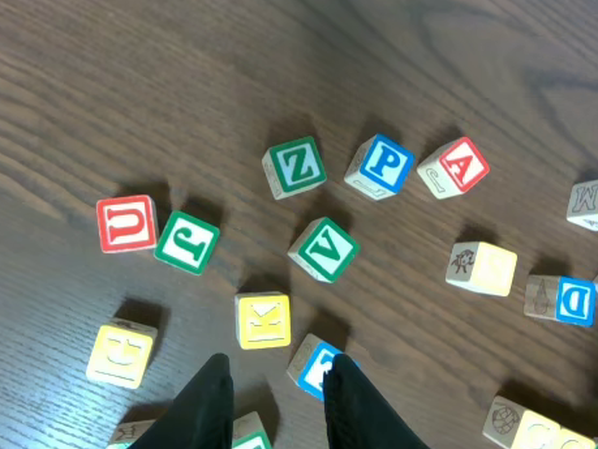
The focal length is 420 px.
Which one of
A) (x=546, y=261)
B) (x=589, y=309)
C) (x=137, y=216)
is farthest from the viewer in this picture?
(x=546, y=261)

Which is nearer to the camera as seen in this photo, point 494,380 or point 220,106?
point 220,106

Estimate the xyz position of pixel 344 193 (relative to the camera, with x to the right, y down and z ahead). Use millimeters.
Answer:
(32, -21, 301)

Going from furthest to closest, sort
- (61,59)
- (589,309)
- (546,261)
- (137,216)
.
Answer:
(546,261)
(589,309)
(61,59)
(137,216)

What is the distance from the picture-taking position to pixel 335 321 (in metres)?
0.292

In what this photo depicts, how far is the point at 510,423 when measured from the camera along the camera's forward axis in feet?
0.964

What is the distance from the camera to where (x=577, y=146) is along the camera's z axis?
34.9 centimetres

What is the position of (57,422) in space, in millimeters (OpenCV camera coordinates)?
(-147, 120, 247)

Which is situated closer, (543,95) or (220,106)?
(220,106)

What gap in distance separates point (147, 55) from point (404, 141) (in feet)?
0.620

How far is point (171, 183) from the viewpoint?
274 mm

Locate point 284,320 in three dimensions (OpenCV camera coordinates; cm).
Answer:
(-0.9, 5.7, 25.3)

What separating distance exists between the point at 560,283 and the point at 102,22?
0.357m

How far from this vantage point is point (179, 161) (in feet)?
0.906

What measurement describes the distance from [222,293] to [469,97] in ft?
0.774

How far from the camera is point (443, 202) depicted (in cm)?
31.8

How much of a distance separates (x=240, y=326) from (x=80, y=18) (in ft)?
0.735

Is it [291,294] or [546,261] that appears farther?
[546,261]

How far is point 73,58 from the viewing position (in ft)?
0.872

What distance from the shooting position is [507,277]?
0.290m

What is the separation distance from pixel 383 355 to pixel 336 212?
4.14 inches

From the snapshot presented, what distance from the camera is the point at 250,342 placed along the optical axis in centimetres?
24.8

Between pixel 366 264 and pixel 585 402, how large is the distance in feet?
0.674
